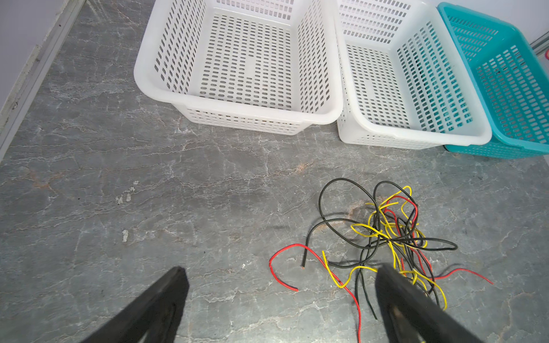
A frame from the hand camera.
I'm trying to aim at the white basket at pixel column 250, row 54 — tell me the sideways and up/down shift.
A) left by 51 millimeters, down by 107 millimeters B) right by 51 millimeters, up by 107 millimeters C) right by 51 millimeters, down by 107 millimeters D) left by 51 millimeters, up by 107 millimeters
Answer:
D
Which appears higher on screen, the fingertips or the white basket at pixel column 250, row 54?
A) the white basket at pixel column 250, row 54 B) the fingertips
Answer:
A
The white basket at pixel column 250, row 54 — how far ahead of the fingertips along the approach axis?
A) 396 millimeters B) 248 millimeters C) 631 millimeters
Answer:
A
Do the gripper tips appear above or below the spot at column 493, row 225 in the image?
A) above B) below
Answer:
B
